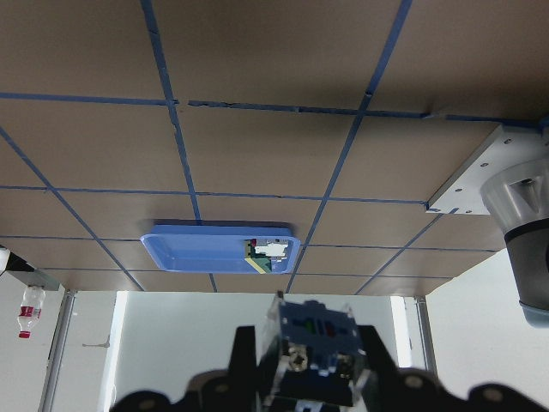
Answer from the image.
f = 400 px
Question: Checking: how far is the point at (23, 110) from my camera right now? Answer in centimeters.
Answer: 49.9 centimeters

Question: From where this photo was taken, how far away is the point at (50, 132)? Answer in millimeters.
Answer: 541 millimeters

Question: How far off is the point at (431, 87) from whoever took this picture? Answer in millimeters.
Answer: 469 millimeters

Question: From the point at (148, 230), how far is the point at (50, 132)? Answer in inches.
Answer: 13.8 inches

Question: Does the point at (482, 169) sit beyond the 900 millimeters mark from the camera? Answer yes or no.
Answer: no

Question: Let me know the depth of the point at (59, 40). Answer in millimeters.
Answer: 404 millimeters

